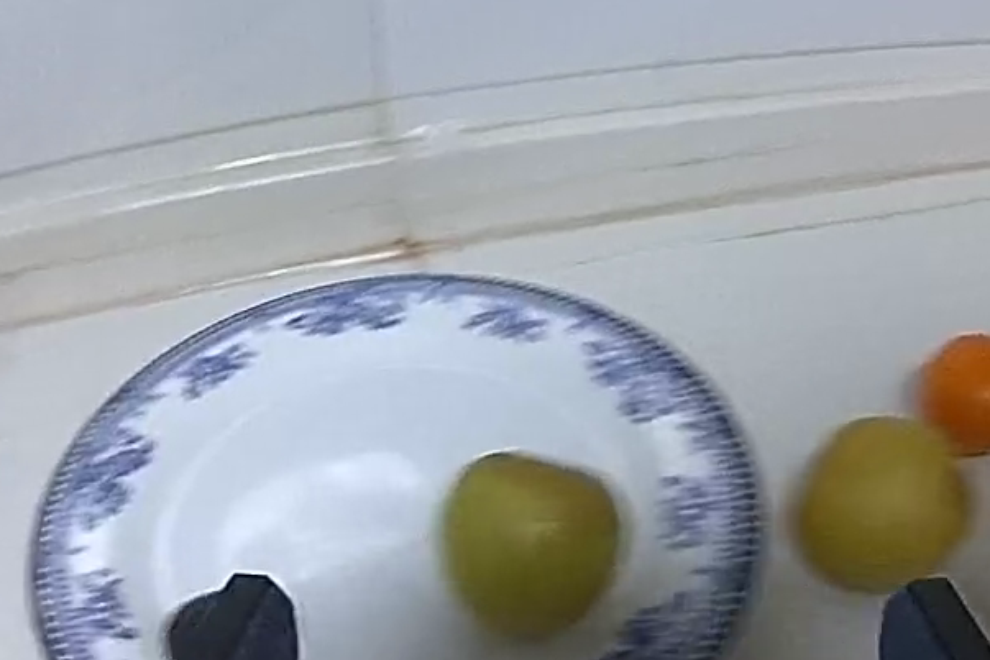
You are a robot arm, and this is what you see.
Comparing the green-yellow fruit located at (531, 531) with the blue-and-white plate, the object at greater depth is the blue-and-white plate.
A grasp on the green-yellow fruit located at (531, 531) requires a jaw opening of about 0.04 meters.
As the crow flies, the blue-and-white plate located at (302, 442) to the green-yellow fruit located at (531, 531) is 0.11 meters.
